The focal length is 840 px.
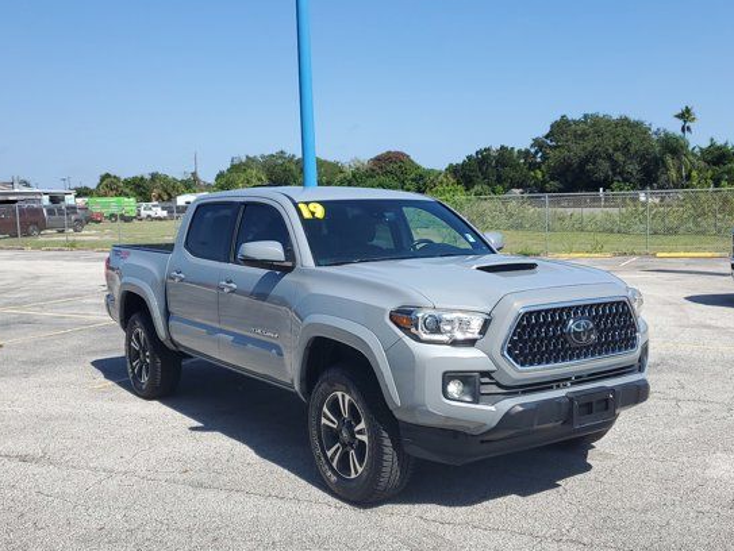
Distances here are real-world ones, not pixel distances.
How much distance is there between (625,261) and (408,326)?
18397 millimetres

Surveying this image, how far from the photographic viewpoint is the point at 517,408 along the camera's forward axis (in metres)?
4.27

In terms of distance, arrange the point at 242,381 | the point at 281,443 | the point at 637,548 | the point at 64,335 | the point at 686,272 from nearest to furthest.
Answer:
1. the point at 637,548
2. the point at 281,443
3. the point at 242,381
4. the point at 64,335
5. the point at 686,272

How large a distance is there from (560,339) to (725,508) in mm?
1335

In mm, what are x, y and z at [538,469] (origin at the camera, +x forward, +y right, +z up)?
(5405, 1115, -1260)

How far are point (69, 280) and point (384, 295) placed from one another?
1676cm

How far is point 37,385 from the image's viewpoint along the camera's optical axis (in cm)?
822

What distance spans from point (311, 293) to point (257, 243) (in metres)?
0.50

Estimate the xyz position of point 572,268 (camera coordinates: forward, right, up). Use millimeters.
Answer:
(5206, 1279, 46)

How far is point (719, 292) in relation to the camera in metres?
14.3

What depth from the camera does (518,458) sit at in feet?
18.5

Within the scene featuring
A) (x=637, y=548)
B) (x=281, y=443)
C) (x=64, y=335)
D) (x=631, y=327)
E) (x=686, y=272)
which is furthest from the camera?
(x=686, y=272)

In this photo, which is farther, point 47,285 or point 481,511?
point 47,285

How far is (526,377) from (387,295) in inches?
34.3

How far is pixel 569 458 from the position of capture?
18.3ft

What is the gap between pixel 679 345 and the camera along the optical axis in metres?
9.48

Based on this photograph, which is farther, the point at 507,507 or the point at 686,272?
the point at 686,272

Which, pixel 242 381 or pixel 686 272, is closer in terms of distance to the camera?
pixel 242 381

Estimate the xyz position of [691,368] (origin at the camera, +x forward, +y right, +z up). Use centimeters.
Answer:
(828, 323, -92)

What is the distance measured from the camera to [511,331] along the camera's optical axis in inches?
171

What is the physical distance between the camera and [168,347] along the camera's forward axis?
7.26 meters

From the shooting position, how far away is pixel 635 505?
15.4 ft

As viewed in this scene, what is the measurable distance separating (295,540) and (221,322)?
223 centimetres
